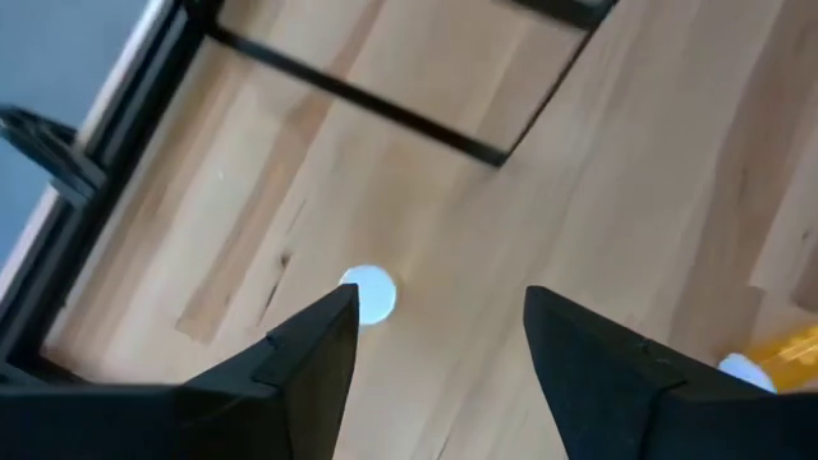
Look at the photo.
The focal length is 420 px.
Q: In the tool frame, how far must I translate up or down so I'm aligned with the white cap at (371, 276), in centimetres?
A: Down by 5.3 centimetres
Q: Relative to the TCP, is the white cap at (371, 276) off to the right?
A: No
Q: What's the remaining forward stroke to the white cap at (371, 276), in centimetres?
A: Approx. 12.7 centimetres
